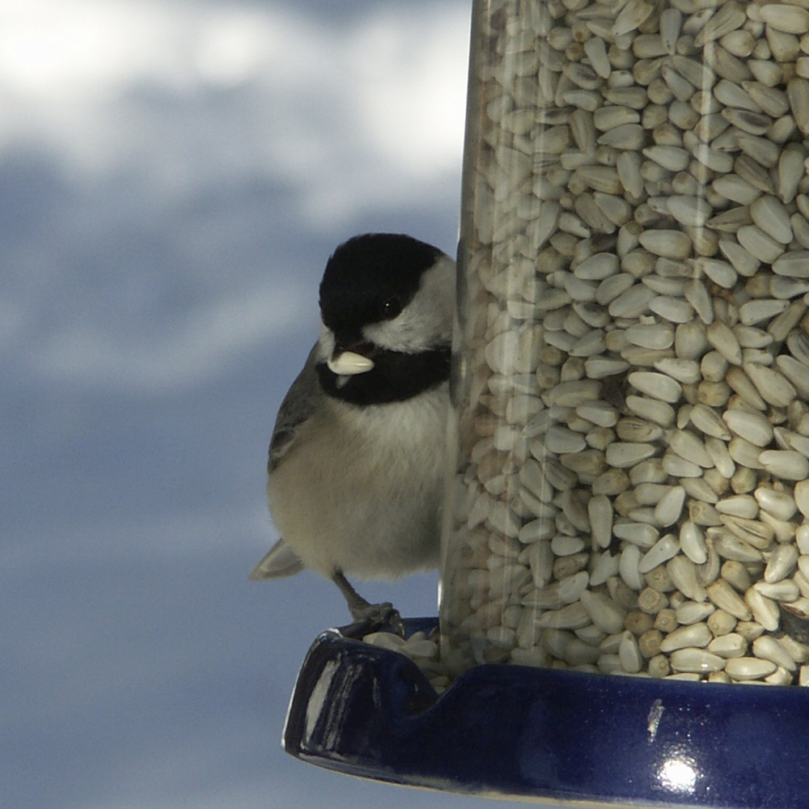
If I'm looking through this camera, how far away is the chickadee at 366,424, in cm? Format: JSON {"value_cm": 39.7}
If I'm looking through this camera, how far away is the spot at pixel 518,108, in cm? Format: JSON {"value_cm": 33.1}
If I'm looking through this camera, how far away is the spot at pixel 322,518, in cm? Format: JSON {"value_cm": 41.3}
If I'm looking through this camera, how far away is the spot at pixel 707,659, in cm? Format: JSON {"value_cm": 31.0}
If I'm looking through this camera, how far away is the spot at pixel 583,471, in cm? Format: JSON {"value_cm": 32.0}
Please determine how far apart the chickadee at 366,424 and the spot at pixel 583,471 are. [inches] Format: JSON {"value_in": 3.4}
